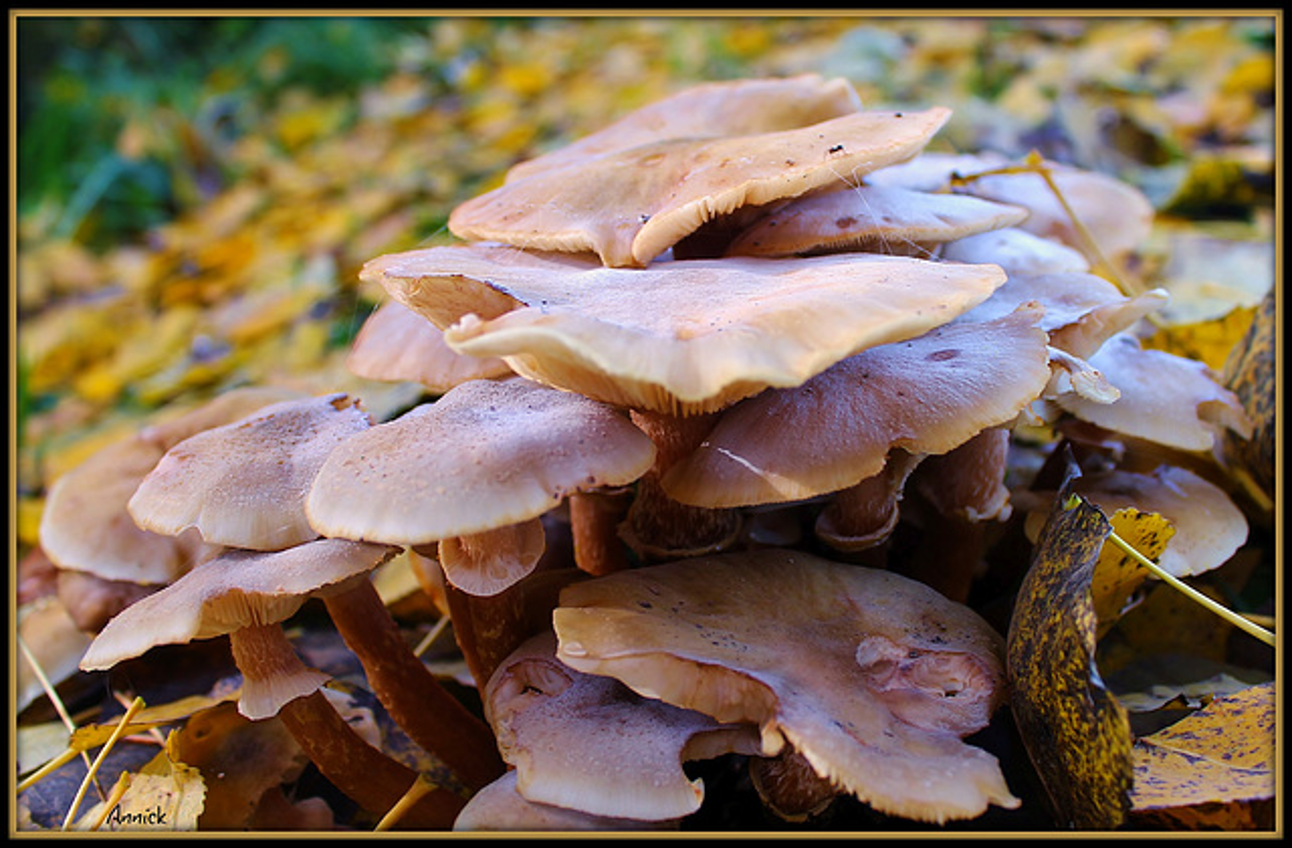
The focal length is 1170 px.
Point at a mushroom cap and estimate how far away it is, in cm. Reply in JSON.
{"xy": [675, 313], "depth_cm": 15.2}
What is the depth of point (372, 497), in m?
0.150
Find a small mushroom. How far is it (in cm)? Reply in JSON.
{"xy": [683, 184], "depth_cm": 18.3}
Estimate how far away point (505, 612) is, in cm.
18.5
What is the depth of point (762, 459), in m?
0.161
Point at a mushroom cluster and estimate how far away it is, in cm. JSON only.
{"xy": [697, 463], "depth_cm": 16.8}
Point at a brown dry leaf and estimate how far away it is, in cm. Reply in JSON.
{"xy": [1066, 673], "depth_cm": 15.0}
